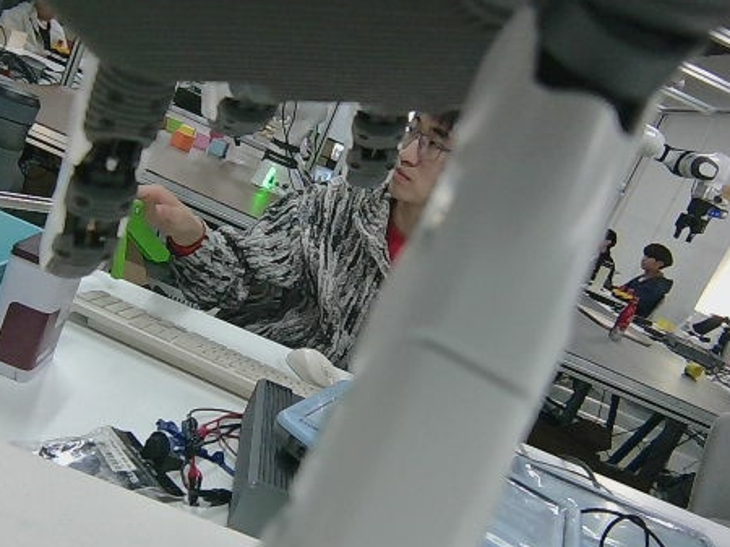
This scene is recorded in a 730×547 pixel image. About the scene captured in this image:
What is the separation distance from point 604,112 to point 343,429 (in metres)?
0.04

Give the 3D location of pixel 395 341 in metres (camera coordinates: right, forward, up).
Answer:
(0.003, 0.073, -0.007)

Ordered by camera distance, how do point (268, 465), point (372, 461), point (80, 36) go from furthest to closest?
1. point (268, 465)
2. point (80, 36)
3. point (372, 461)

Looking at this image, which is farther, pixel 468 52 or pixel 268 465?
pixel 268 465

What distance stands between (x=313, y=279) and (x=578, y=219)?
1.13 m

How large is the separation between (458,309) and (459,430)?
1.1cm

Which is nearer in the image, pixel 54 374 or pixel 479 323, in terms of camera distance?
pixel 479 323

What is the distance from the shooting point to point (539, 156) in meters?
0.07

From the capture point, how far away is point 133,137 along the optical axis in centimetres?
12.5

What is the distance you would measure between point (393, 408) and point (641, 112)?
0.04 meters

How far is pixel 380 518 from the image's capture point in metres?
0.07

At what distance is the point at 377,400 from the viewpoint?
2.81 inches

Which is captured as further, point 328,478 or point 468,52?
point 468,52

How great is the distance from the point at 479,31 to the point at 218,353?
2.961 feet

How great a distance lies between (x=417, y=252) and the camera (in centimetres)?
7.6

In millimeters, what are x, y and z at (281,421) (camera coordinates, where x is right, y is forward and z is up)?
(-81, 724, -144)

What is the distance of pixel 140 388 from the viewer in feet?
2.71

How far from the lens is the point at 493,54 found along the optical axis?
7.8 centimetres

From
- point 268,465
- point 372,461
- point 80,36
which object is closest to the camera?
point 372,461

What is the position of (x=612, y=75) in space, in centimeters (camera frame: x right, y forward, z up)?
(2.3, 7.3, 1.9)

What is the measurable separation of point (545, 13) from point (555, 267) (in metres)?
0.02

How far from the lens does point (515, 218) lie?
2.84 inches

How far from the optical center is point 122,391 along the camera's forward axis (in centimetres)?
80.3
